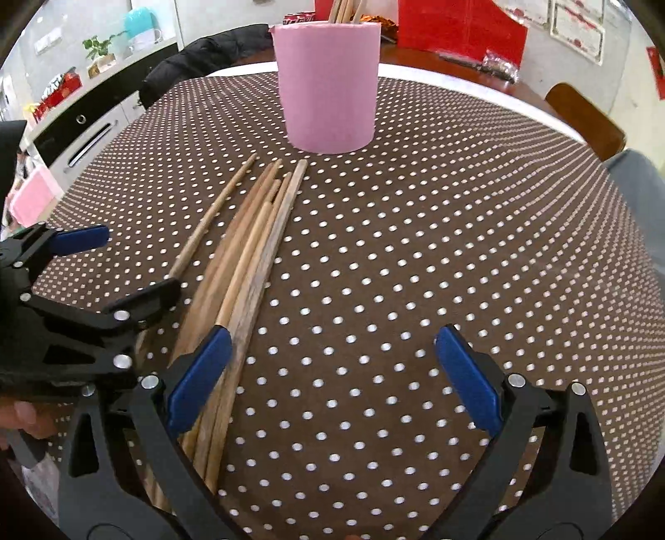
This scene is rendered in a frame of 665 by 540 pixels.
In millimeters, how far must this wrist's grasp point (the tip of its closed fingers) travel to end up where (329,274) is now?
28

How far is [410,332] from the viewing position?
0.387 feet

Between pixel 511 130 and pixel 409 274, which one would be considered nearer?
pixel 409 274

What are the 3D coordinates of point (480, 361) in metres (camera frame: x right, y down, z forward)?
(0.053, 0.038, 0.076)

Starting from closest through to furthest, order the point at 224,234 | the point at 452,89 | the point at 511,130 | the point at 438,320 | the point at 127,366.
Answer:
the point at 127,366
the point at 438,320
the point at 224,234
the point at 511,130
the point at 452,89

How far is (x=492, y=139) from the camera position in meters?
0.222

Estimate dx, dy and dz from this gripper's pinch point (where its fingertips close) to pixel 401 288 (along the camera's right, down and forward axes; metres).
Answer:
(0.035, -0.019, 0.003)

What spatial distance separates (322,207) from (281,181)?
1.66 inches

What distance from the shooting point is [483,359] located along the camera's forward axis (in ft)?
0.252

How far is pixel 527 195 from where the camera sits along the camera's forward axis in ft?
0.567

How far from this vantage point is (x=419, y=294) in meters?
0.129

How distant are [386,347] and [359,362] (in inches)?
0.58

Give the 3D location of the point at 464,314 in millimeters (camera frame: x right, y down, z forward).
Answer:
(69, 31, 121)

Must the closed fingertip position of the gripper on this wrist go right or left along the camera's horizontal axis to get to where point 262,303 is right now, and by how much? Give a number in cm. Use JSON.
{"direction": "left", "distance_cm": 3.8}

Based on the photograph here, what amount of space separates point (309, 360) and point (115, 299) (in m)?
0.143

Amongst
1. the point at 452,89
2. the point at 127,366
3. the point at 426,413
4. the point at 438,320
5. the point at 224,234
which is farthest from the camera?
the point at 452,89

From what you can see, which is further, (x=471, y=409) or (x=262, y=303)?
(x=262, y=303)

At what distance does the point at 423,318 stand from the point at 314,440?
0.079 meters

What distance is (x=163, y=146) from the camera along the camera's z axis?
0.235 m

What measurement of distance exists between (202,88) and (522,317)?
543mm

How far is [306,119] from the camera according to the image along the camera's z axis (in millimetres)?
179

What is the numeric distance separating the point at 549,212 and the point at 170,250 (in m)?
0.302

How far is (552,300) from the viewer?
11.9 cm

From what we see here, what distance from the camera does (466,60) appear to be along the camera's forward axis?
0.508m

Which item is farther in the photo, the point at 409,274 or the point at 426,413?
the point at 409,274

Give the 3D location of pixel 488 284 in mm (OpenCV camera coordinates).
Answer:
(91, 17, 130)

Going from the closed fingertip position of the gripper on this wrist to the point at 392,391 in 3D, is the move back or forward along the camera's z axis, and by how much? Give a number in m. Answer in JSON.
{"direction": "back", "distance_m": 0.027}
